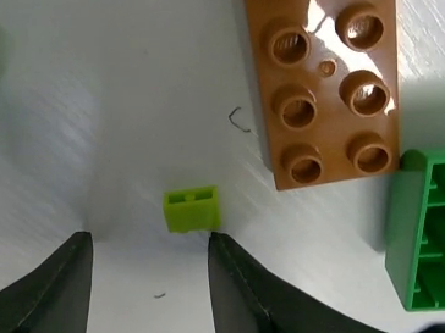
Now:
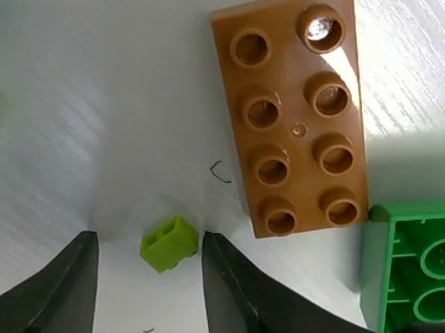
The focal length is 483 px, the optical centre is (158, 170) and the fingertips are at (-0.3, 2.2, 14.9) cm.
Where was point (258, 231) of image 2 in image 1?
[280, 183]
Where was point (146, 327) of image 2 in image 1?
[157, 292]
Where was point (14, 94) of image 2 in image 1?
[18, 35]
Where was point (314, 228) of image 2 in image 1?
[342, 178]
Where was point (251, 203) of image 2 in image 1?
[272, 152]
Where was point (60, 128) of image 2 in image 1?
[68, 73]
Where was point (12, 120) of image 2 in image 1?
[17, 63]
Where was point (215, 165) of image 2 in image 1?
[234, 112]
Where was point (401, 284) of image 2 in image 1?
[433, 238]
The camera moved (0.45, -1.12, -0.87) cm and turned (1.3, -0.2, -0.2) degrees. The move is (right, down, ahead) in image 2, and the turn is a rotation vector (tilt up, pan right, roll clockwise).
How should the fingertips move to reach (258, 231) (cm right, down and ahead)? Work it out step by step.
Match in image 1: (280, 183)
Lens distortion: small
Corrected for the turn = (280, 183) rotated by (-1.3, 0.2, 0.2) degrees = (282, 194)
Parallax in y = 194 − 231 = -37 px
Pixels from centre = 194 − 170 = 24 px
Depth = (focal length × move down − pixels from centre × move ahead) / parallax = (483 × (-1.12) − 24 × (-0.87)) / (-37) = (-540.96 − (-20.88)) / (-37) = -520.08 / (-37) = 14.1 cm
Right of the camera = (x − centre x) × depth / focal length = (258 − 158) × 14.1 / 483 = 2.9 cm
Down from the camera = (y − centre y) × depth / focal length = (231 − 170) × 14.1 / 483 = 1.8 cm
From the fingertips = (right, down, depth) − fingertips = (2.9, 1.8, 14.1) − (-0.3, 2.2, 14.9) = (3.2, -0.4, -0.8) cm
Between the fingers? maybe
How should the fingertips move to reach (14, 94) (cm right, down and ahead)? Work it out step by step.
Match in image 1: (18, 35)
Lens distortion: small
Corrected for the turn = (18, 35) rotated by (-1.3, 0.2, 0.2) degrees = (21, 46)
Parallax in y = 46 − 94 = -48 px
Pixels from centre = 46 − 170 = -124 px
Depth = (focal length × move down − pixels from centre × move ahead) / parallax = (483 × (-1.12) − (-124) × (-0.87)) / (-48) = (-540.96 − 107.88) / (-48) = -648.84 / (-48) = 13.5 cm
Right of the camera = (x − centre x) × depth / focal length = (14 − 158) × 13.5 / 483 = -4.0 cm
Down from the camera = (y − centre y) × depth / focal length = (94 − 170) × 13.5 / 483 = -2.1 cm
From the fingertips = (right, down, depth) − fingertips = (-4.0, -2.1, 13.5) − (-0.3, 2.2, 14.9) = (-3.7, -4.3, -1.4) cm
Between the fingers? no
